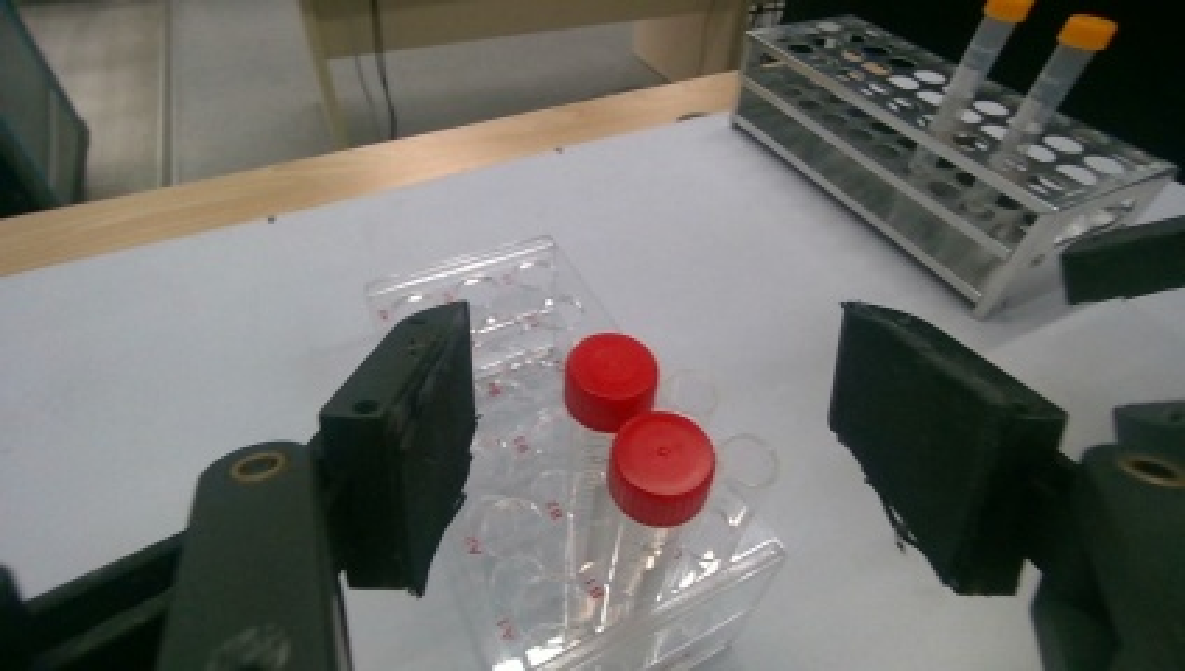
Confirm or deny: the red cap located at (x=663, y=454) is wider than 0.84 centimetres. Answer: Yes.
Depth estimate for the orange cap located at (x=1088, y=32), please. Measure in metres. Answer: Close to 0.299 metres.
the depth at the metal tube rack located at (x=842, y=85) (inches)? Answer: I'd estimate 14.8 inches.
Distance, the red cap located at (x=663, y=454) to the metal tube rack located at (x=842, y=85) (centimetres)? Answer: I get 34.3 centimetres.
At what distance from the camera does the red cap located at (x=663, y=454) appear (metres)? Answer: Maybe 0.119 metres.
